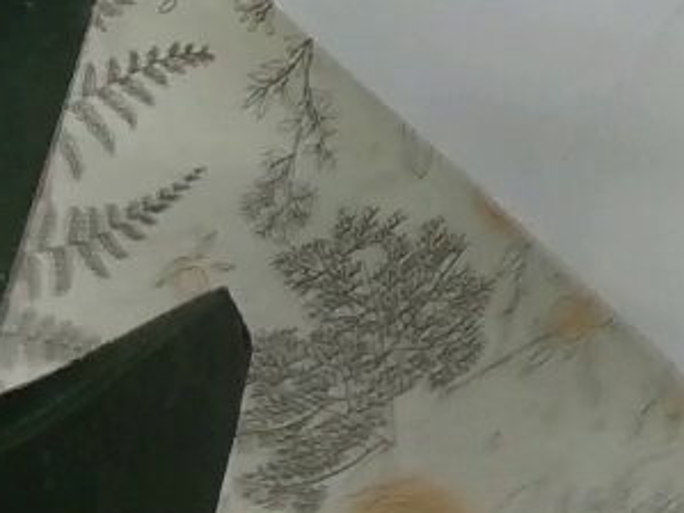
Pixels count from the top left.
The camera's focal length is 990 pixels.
Find the distance between the spot at <186, 209> and the spot at <410, 395>. Give it in inches. Reply in plain English. About 3.0 inches.
Say the depth of the spot at <17, 104>. Give it in inches. Reply in plain English. Close to 9.7 inches.
Camera-to-spot at <156, 133> range? Give it in inches. Reply in plain English. Its depth is about 10.0 inches.
What distance is the spot at <410, 395> from the camera at? Give it in inches. Reply in plain English. Looks like 10.6 inches.
How far away does the spot at <296, 67> sit from the point where this was shot? Give it in inches. Reply in plain English. Approximately 10.1 inches.
Does the spot at <186, 209> fall at a range of less than 8 inches from the camera? Reply YES or NO. NO
I'd like the distance from the camera to the spot at <239, 19>. Give it in inches. Reply in plain English. Depth: 10.0 inches.
